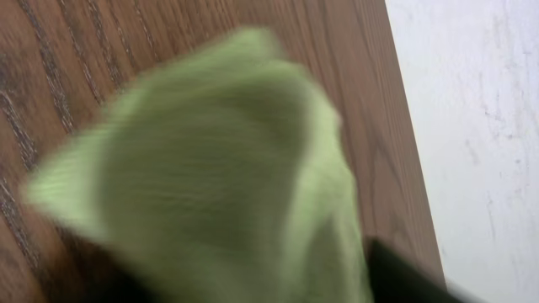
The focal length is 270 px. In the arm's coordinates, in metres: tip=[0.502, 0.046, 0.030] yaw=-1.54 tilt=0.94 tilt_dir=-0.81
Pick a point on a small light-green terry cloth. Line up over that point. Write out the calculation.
Small light-green terry cloth: pixel (203, 183)
Where the gripper would land: (206, 233)
Gap right in the picture: about -0.013 m
Gap up in the picture: about 0.021 m
Picture right, in the arm's axes = (cos(yaw), sin(yaw)) = (cos(-1.54), sin(-1.54)) = (0.031, -1.000)
Picture up, in the arm's axes = (-sin(yaw), cos(yaw)) = (1.000, 0.031)
Move = gap right * picture right + gap up * picture up = -0.013 * (0.031, -1.000) + 0.021 * (1.000, 0.031) = (0.021, 0.014) m
New position = tip + move = (0.502, 0.046) + (0.021, 0.014) = (0.523, 0.060) m
Distance to move = sqrt(0.021^2 + 0.014^2) = 0.025 m
Lined up already (within 0.02 m)? 0.025 >= 0.02, so no
